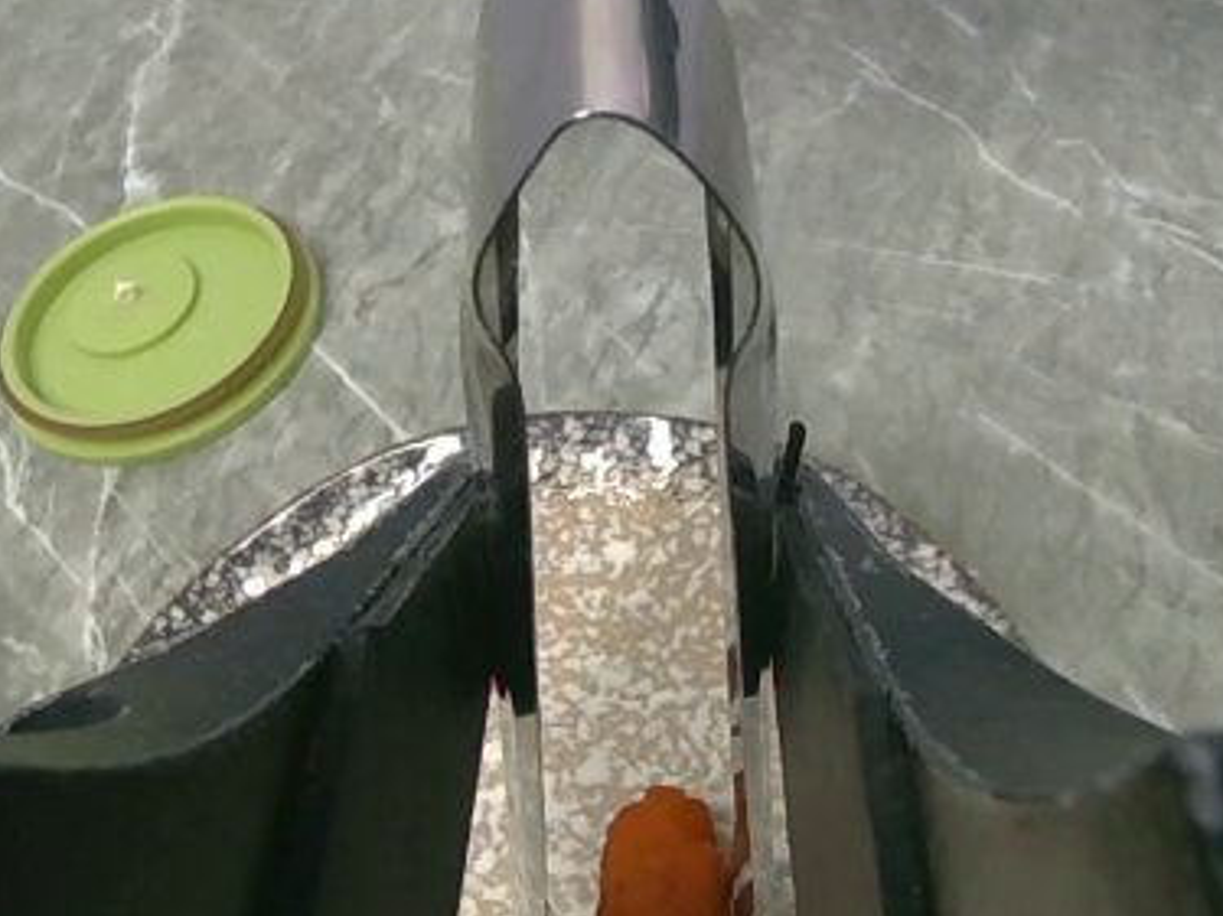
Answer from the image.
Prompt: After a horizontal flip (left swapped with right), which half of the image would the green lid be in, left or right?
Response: right

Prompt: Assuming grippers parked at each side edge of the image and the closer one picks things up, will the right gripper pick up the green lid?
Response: no

